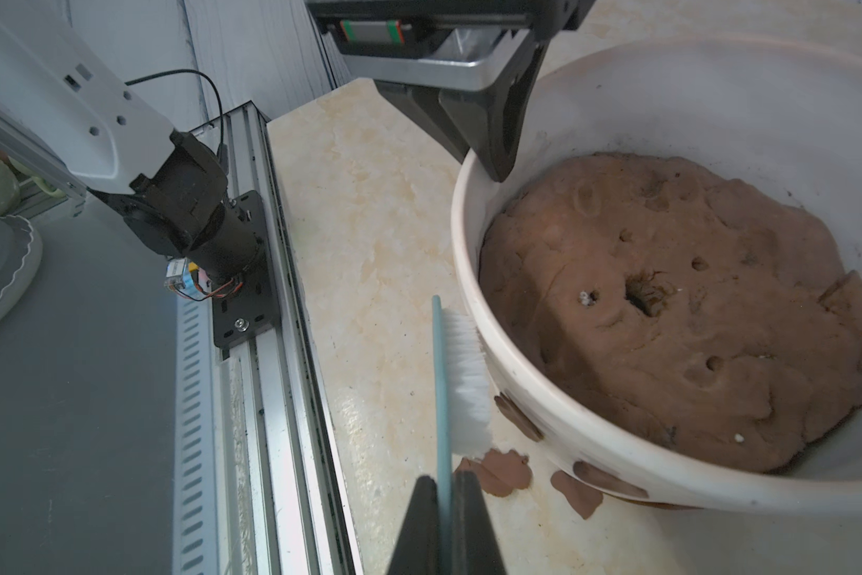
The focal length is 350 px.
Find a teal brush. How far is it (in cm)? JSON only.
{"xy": [462, 435], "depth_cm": 9.8}
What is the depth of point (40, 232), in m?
0.537
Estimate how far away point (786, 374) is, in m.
0.144
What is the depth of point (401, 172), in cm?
42.7
